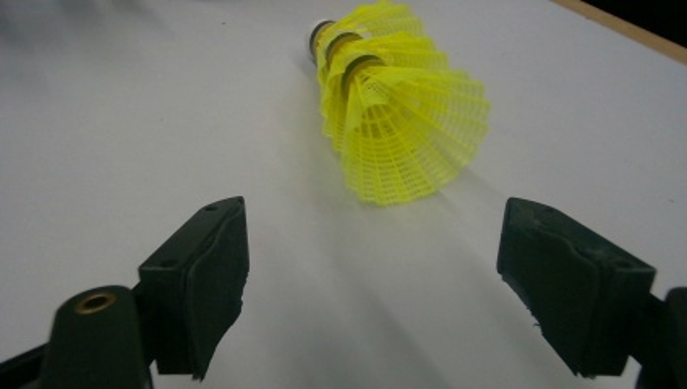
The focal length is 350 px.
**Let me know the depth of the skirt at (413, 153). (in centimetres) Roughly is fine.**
17 centimetres

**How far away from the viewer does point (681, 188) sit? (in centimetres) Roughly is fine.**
19 centimetres

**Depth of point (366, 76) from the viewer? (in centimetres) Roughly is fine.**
16 centimetres

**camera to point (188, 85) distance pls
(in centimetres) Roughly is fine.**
21 centimetres

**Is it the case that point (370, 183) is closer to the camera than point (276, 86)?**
yes

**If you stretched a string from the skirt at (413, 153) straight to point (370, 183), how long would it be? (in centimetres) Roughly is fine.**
3 centimetres

